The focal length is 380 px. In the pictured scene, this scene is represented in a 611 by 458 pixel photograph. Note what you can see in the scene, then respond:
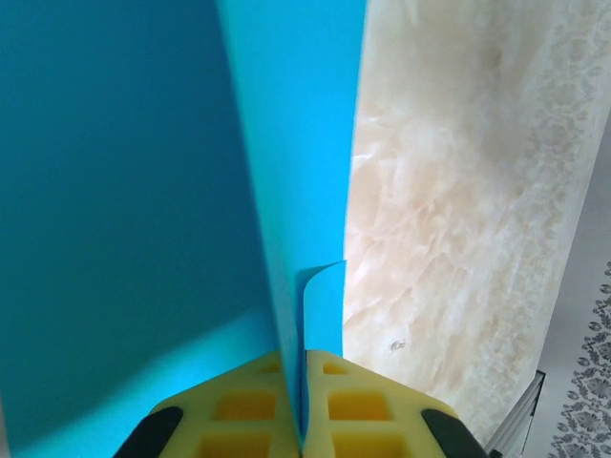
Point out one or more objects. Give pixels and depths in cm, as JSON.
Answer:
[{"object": "paper", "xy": [286, 191], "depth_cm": 10.6}]

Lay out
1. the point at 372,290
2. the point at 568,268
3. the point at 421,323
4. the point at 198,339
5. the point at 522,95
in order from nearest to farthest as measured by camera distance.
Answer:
the point at 198,339, the point at 372,290, the point at 421,323, the point at 522,95, the point at 568,268

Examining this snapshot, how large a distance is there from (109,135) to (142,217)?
0.02 metres

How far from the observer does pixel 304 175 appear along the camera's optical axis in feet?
0.36

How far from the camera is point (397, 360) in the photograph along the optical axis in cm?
19.3

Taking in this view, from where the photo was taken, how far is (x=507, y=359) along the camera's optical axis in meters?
0.38

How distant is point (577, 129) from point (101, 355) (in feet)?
1.40

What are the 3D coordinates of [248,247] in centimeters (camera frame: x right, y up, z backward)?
(-1.3, -0.4, -10.0)

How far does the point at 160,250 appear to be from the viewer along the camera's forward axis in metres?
0.08

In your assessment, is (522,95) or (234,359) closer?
(234,359)

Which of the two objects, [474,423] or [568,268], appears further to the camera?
[568,268]

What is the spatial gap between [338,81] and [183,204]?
0.200 feet

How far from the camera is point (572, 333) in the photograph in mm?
561

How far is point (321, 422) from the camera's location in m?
0.06

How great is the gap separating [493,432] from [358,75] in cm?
46.3

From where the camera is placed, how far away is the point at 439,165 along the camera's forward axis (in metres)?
0.17

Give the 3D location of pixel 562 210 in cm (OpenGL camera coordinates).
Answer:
(28.0, 2.3, -39.4)

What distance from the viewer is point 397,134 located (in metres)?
0.14
